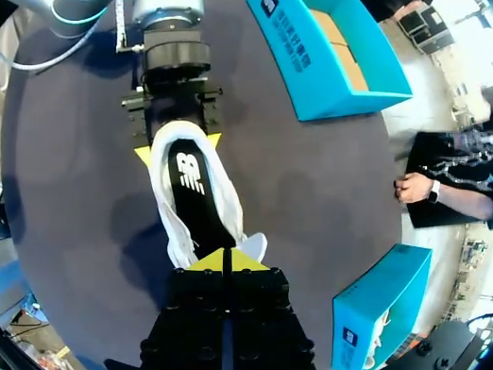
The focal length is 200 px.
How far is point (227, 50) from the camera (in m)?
0.33
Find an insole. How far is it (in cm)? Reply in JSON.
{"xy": [191, 185], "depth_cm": 26.2}
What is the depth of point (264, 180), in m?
0.33
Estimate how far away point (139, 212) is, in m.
0.28
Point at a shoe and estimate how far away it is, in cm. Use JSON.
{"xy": [199, 208], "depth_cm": 26.1}
